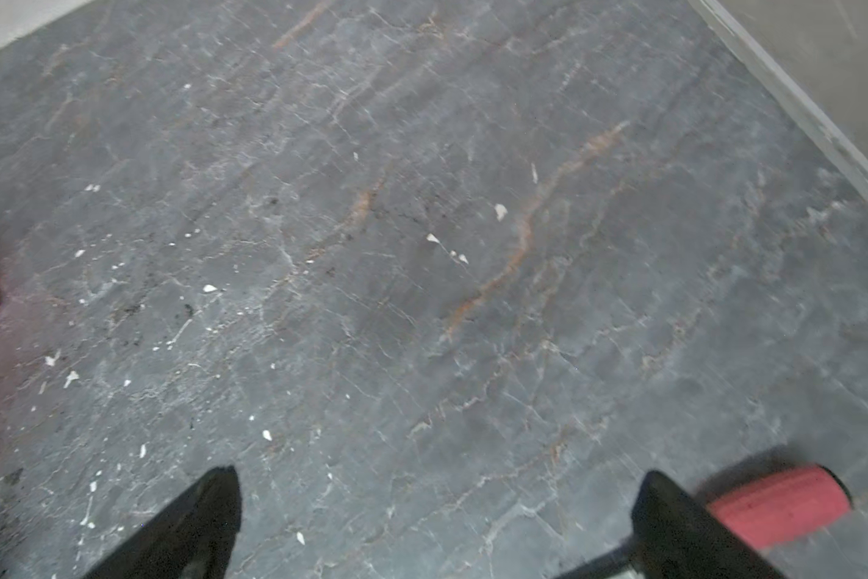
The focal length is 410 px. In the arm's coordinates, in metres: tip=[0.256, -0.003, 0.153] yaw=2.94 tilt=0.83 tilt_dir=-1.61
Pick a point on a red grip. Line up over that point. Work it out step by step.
Red grip: pixel (785, 506)
Where the gripper would land: (482, 441)
Error right in the image ≈ 0.135 m
Error up in the image ≈ -0.023 m
Image right, in the arm's axes = (cos(yaw), sin(yaw)) = (cos(2.94), sin(2.94)) = (-0.980, 0.200)
Image up, in the arm's axes = (-sin(yaw), cos(yaw)) = (-0.200, -0.980)
Move = error right * image right + error up * image up = 0.135 * (-0.980, 0.200) + (-0.023) * (-0.200, -0.980) = (-0.128, 0.050) m
Target = tip + move = (0.256, -0.003) + (-0.128, 0.050) = (0.128, 0.047) m
Length of the move = sqrt((-0.128)^2 + 0.050^2) = 0.137 m
Already lined up (within 0.02 m)? 0.137 >= 0.02, so no
